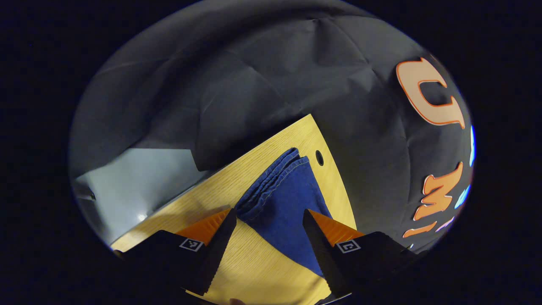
Camera-to-pixel (x=379, y=140) range? Tell me briefly. Looks like 384 millimetres.
Camera-to-pixel (x=230, y=149) range? Tell me briefly. Looks like 699 millimetres.
Camera-to-pixel (x=339, y=159) range? Tell me briefly. Looks like 542 millimetres.
